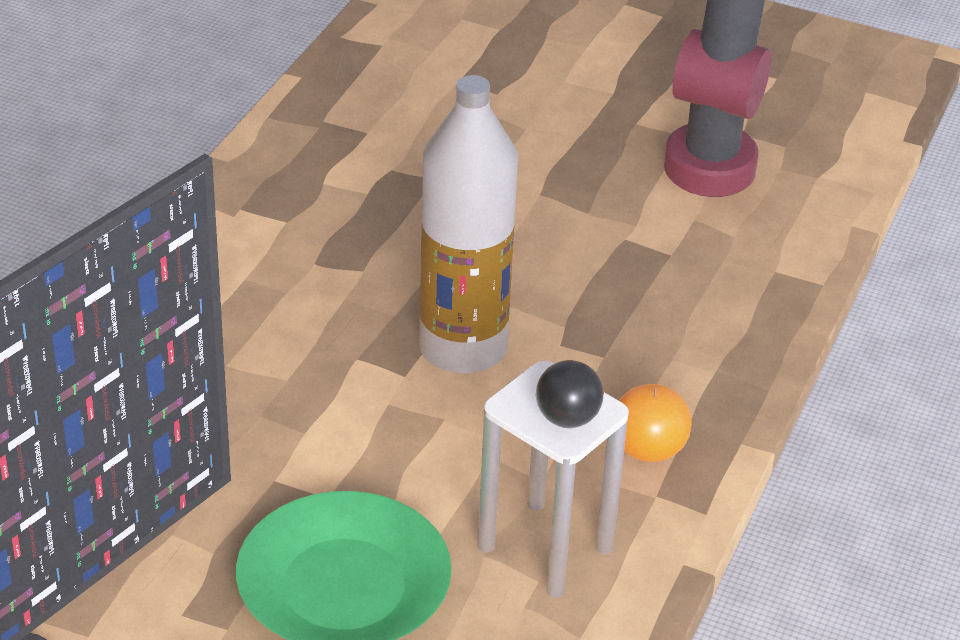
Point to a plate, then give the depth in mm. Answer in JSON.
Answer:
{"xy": [343, 568], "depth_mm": 1897}

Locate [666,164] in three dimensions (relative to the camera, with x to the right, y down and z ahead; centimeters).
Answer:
(20.4, -17.0, 234.9)

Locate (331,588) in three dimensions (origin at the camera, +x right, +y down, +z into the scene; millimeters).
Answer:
(-130, 235, 1879)

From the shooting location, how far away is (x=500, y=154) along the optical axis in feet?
6.42

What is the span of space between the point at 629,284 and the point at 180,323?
2.220 feet

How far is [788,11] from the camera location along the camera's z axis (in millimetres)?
2619

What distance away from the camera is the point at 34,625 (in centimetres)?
168.7

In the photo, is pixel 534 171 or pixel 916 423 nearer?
pixel 534 171

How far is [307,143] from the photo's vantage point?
2380 mm

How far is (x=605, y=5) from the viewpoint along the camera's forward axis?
8.580ft

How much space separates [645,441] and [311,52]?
2.530ft

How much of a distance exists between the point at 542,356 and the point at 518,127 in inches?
15.21

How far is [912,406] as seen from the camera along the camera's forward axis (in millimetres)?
3017

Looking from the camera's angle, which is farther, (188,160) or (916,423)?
(188,160)

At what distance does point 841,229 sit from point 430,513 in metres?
0.61

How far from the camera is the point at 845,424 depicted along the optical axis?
117.49 inches

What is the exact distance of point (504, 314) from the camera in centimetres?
208.3
